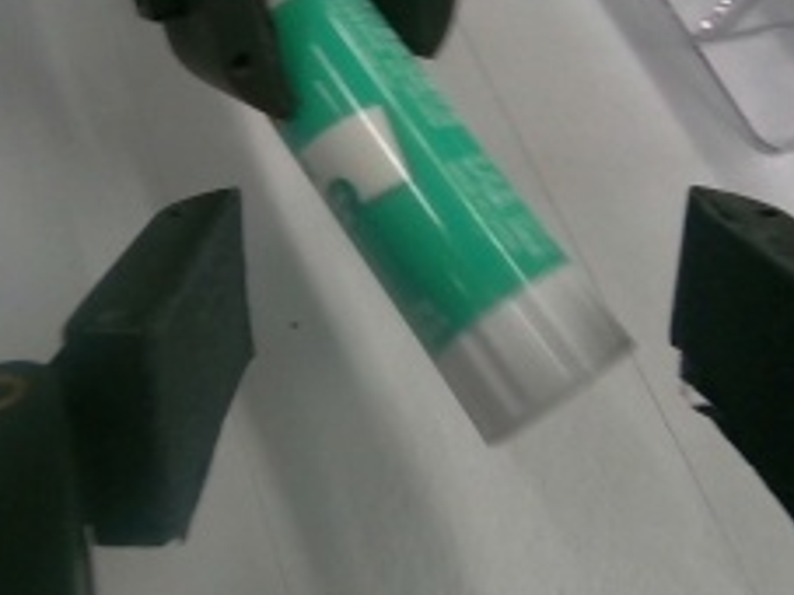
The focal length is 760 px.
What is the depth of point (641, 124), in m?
0.217
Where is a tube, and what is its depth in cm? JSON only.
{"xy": [515, 330], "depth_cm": 9.8}
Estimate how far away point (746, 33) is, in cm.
22.8
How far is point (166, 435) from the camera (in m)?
0.069
